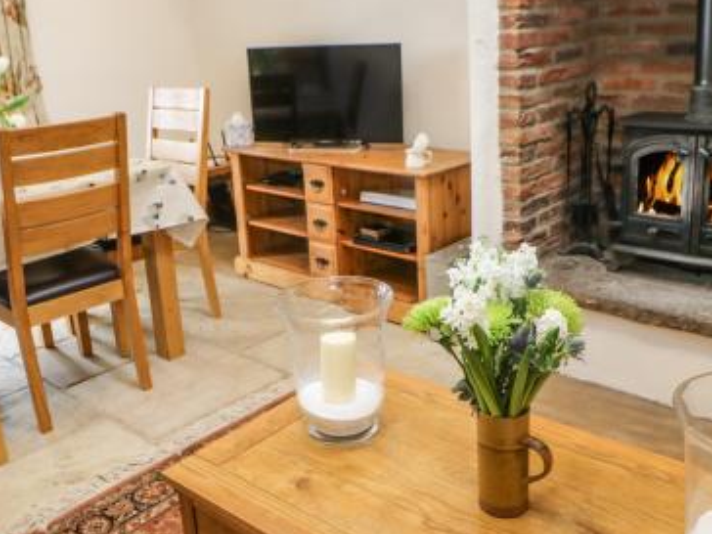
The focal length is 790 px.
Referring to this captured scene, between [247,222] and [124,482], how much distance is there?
6.19ft

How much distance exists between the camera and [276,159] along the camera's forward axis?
378cm

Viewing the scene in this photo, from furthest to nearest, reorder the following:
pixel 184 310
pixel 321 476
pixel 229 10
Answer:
pixel 229 10 → pixel 184 310 → pixel 321 476

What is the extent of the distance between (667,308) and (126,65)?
11.7 feet

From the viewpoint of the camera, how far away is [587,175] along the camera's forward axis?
3.00 metres

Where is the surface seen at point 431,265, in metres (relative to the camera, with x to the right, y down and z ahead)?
(0.30, -0.01, 3.12)

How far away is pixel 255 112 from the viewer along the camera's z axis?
3.97 m

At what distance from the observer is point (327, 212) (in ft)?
11.5

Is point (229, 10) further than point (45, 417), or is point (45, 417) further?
point (229, 10)

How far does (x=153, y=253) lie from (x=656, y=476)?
2.03 metres

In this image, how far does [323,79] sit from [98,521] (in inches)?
93.6

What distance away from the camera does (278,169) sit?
408 centimetres

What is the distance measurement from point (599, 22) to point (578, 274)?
99 cm

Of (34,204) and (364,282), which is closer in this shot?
(364,282)

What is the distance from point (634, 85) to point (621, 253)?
68 cm

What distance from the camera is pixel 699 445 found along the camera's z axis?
3.61ft

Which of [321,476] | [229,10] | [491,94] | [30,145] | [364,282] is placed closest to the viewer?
[321,476]

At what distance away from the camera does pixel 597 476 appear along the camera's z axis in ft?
4.41

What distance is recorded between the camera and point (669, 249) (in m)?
2.58

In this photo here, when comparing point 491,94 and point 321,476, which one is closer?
point 321,476

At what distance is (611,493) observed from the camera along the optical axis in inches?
51.0

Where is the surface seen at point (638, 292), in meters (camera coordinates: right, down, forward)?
(0.90, 0.08, 2.50)

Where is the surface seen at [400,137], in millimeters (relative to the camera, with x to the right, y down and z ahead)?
(208, -610, 3683)
